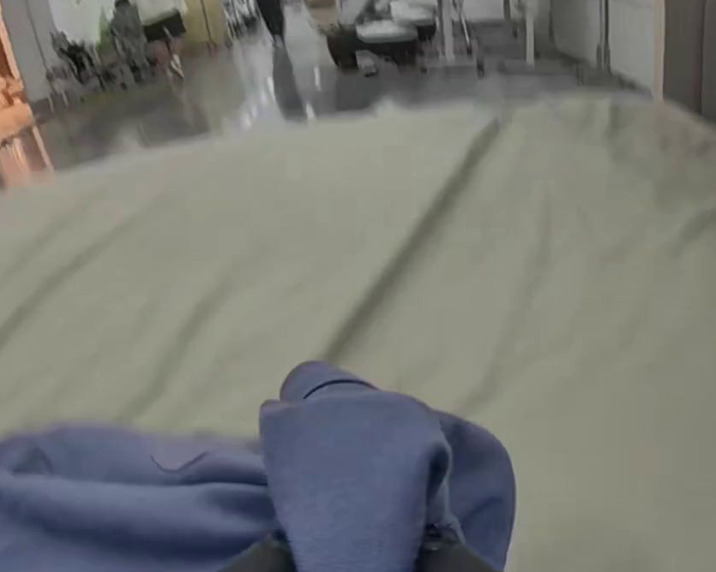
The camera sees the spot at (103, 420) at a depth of 0.348 m.
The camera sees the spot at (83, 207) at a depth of 0.770 m.
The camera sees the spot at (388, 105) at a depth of 2.856 m.
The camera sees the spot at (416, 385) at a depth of 0.345 m.
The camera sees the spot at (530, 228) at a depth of 0.506 m.
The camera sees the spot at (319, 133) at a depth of 0.887 m.
